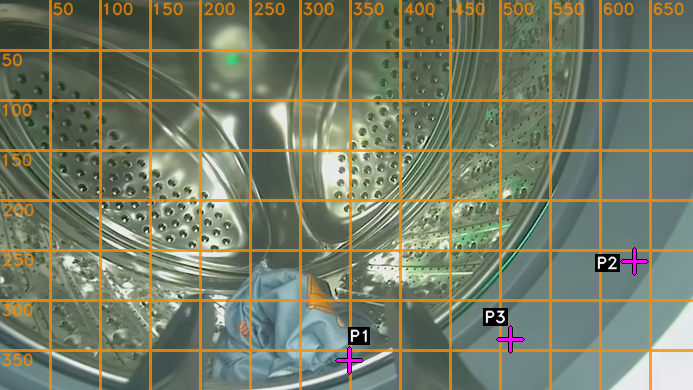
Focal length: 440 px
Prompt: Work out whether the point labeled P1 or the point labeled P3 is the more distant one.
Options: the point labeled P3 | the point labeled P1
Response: the point labeled P1

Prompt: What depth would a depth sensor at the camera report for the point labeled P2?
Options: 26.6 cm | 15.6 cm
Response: 15.6 cm

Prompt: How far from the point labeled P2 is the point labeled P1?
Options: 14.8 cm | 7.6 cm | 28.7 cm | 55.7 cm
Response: 14.8 cm

